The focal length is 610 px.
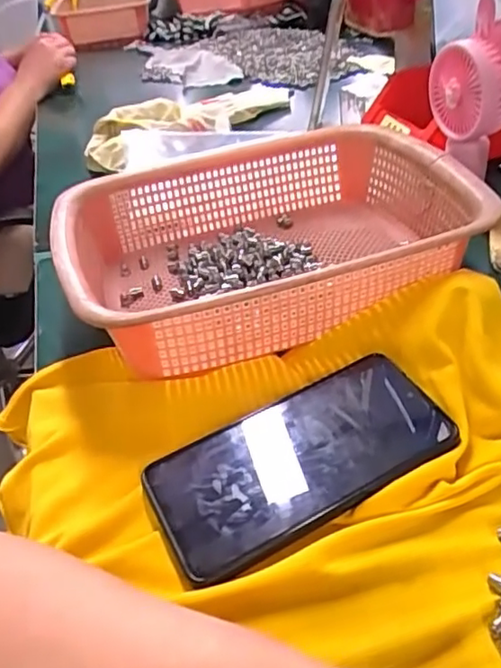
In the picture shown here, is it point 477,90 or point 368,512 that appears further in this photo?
point 477,90

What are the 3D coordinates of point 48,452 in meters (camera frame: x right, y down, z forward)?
(-0.120, 0.070, 0.367)

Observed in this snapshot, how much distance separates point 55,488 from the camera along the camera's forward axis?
1.152 feet

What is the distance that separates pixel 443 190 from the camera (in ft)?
1.531

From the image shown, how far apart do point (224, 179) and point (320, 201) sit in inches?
3.76

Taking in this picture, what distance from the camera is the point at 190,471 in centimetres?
33.3

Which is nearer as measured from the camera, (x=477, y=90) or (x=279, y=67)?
(x=477, y=90)

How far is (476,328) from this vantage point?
14.16 inches

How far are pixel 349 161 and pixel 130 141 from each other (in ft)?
0.912

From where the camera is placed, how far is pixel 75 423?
15.07 inches

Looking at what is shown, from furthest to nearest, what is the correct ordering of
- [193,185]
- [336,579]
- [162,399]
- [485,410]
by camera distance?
1. [193,185]
2. [162,399]
3. [485,410]
4. [336,579]

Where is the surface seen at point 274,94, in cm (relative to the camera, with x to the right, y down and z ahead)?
(3.7, -36.4, 92.6)

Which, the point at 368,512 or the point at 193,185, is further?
the point at 193,185

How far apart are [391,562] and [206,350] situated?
167 millimetres

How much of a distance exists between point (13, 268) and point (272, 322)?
827 mm

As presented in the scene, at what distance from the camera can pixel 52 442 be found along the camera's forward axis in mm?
371

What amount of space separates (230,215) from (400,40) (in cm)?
29.3

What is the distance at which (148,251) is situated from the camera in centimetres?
53.3

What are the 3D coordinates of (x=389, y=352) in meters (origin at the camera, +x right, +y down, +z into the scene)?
(0.087, 0.012, 0.383)

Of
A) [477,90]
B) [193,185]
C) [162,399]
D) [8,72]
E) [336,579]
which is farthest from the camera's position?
[8,72]

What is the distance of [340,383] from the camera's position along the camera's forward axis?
1.196 feet

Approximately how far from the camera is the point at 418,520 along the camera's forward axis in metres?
0.310

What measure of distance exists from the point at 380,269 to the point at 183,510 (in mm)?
189
